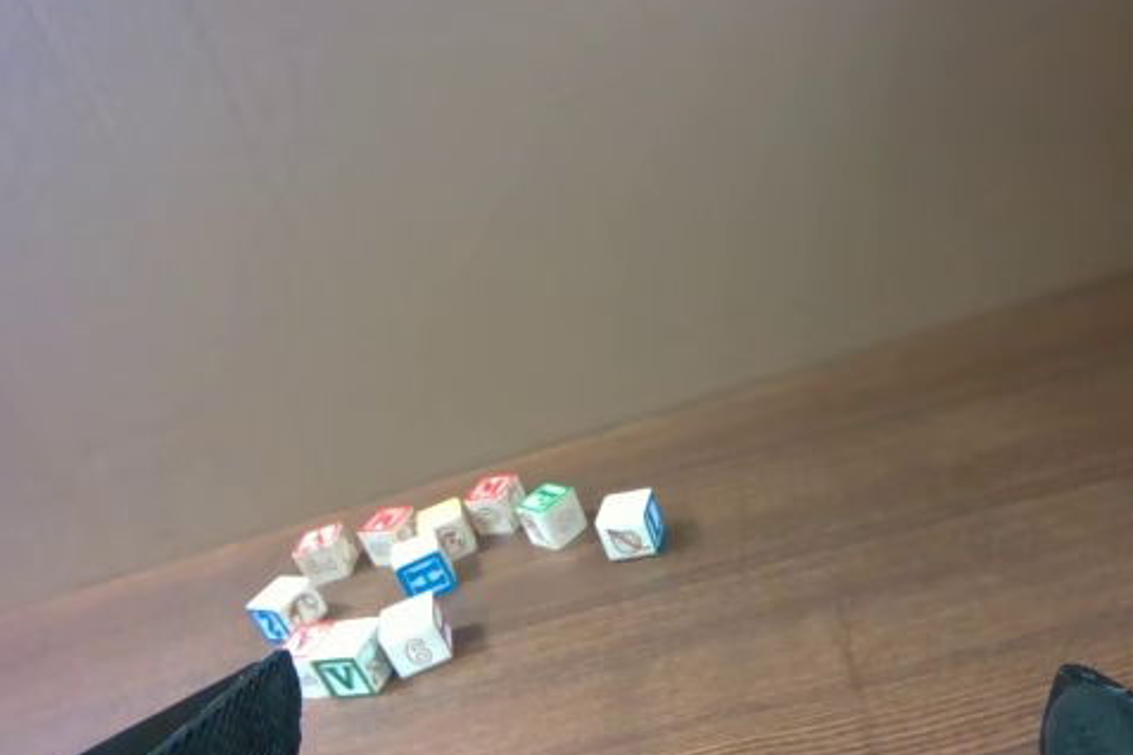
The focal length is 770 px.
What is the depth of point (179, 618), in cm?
56.7
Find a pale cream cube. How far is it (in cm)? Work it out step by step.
Position in the image: (412, 625)
Opposite edges: (401, 604), (428, 667)
Apparent span = √((428 - 401)² + (667 - 604)²) = 69 px
Physical span ≈ 3.8 cm
Distance from the camera = focal length × physical span / apparent span = 770 × 3.8 / 69 = 42.4 cm
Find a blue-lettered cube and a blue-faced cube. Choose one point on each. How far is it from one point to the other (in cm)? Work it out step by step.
Blue-lettered cube: at (286, 606), depth ≈ 48.2 cm
Blue-faced cube: at (628, 523), depth ≈ 44.8 cm
Difference in the image plane ≈ 22.5 cm
Depth difference = 48.2 - 44.8 = 3.4 cm
Straight-line distance = √(difference in the image plane² + depth difference²) = √(22.5² + 3.4²) = 22.8 cm
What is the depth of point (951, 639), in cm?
33.4
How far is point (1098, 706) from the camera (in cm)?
8.4
